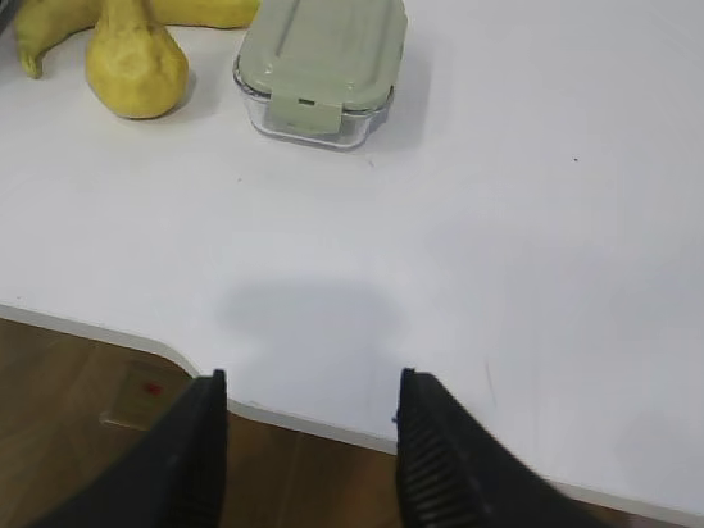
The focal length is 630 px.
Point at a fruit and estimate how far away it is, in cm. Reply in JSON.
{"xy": [136, 63], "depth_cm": 40.3}
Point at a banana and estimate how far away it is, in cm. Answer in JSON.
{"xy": [45, 22], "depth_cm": 46.4}
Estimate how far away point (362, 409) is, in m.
0.33
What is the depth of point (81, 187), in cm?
40.6
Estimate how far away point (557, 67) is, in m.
0.53
